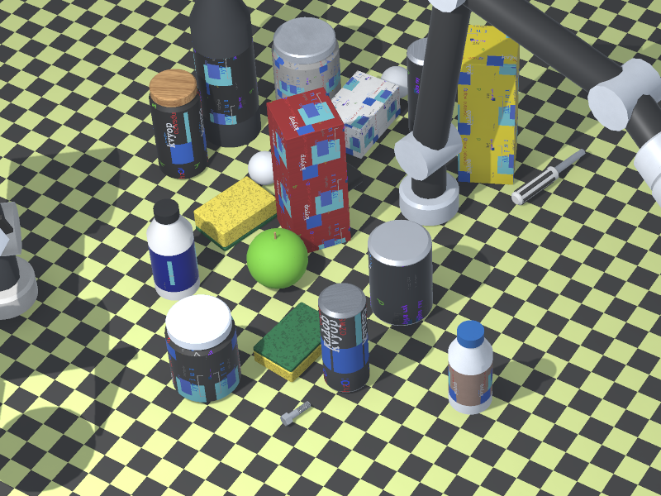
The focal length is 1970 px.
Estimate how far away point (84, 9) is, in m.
2.756
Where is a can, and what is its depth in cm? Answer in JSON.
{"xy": [344, 336], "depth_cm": 217.8}
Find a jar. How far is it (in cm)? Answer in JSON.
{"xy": [202, 348], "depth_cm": 218.2}
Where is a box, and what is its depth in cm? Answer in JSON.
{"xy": [366, 111], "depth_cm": 250.9}
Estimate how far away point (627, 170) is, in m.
2.481
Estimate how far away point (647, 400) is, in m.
2.222
